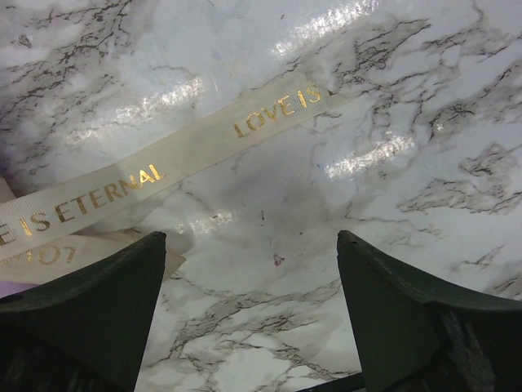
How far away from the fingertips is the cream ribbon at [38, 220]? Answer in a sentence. The cream ribbon at [38, 220] is located 10 cm from the end effector's fingertips.
